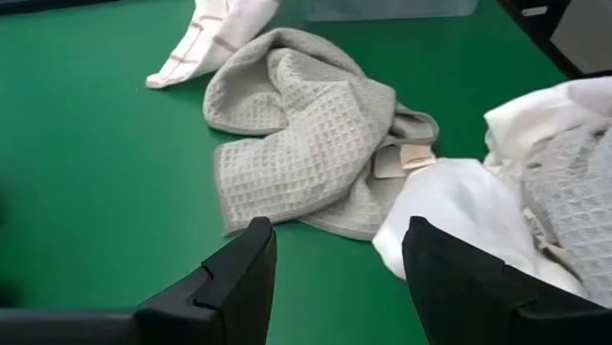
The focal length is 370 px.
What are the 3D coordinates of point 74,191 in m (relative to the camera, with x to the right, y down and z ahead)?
(-0.211, 0.017, 0.333)

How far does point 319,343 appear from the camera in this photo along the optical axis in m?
0.238

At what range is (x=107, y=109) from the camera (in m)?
0.405

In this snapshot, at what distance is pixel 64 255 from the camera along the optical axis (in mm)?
291

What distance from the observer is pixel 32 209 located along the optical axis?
32.3cm

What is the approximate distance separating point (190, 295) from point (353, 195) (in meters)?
0.231

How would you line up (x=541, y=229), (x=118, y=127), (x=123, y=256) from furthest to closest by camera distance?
(x=118, y=127) → (x=123, y=256) → (x=541, y=229)

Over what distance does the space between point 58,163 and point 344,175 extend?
0.923 feet

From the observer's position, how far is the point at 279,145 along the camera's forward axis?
0.995 feet

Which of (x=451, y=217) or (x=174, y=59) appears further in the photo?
(x=174, y=59)

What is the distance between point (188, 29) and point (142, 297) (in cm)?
33.6

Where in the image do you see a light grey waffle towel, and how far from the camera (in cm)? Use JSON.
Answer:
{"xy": [300, 135], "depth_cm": 29.6}

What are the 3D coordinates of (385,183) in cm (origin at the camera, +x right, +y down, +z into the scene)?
(6.4, 0.9, 30.0)

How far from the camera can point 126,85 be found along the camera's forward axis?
431mm

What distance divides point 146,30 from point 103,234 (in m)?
0.332

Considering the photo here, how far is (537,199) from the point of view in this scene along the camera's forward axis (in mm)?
214

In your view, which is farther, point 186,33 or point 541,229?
point 186,33

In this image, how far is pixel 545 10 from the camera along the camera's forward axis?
68.9cm
